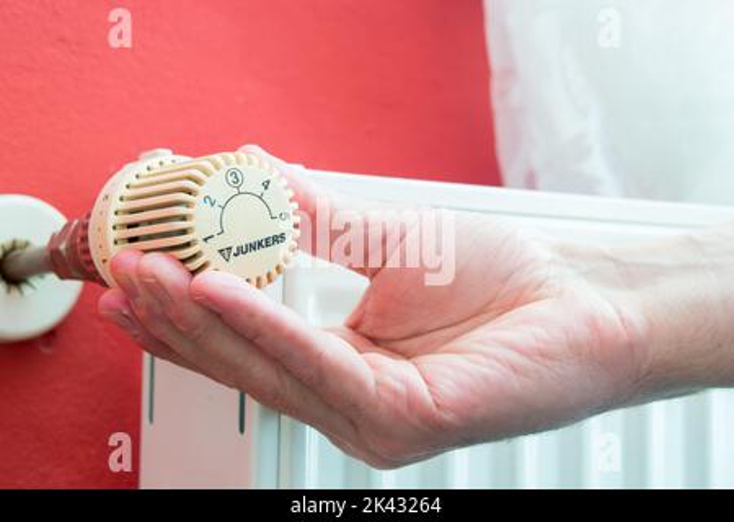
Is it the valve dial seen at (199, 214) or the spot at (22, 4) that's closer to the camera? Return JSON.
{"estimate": "valve dial seen at (199, 214)"}
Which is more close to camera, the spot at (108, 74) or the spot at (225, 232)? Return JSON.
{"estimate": "spot at (225, 232)"}
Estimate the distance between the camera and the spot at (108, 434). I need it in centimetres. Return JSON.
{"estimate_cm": 75}
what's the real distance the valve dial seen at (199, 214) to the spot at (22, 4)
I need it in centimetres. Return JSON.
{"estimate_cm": 26}
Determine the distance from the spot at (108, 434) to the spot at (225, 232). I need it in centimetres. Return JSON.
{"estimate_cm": 26}
